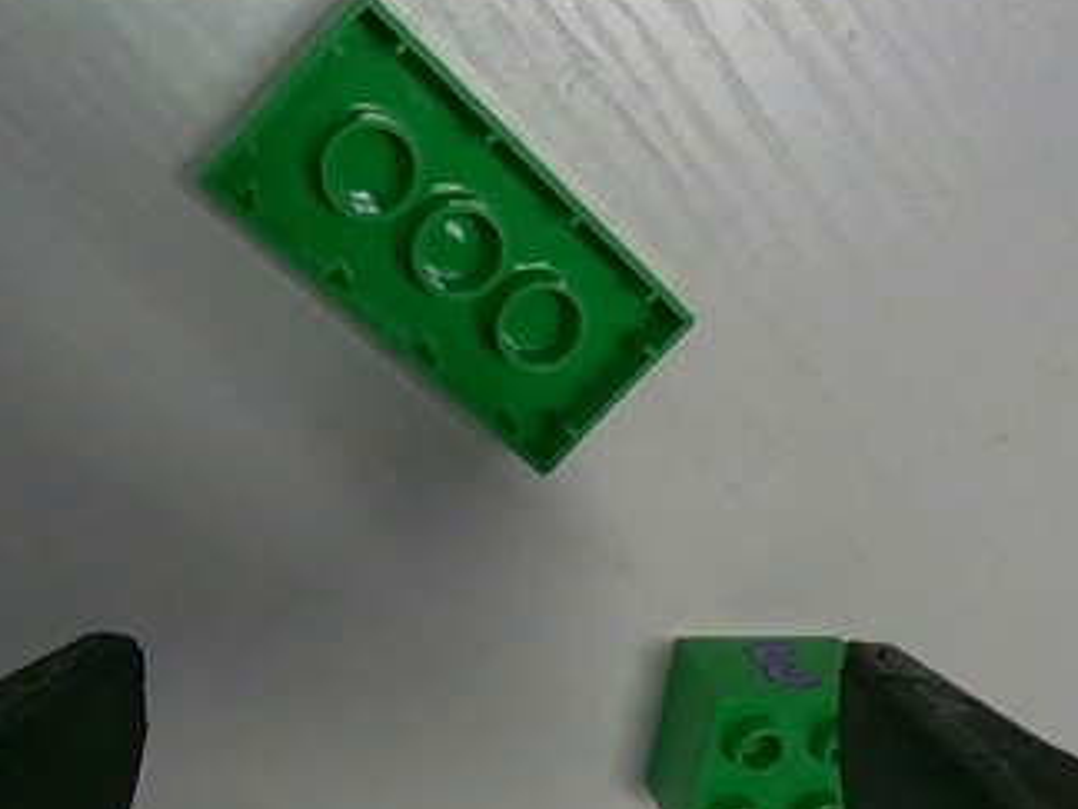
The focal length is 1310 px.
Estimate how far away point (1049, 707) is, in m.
0.254
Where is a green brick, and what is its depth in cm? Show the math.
Position in the image: (374, 174)
Edge pixels: (279, 83), (616, 401)
Size in pixels = sqrt((616 - 279)**2 + (401 - 83)**2) = 463 px
True size ~ 6.4 cm
Distance from the camera = focal length * true size / size in pixels = 1310 * 6.4 / 463 = 18.1 cm
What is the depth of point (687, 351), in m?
0.201
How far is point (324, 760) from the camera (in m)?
0.218
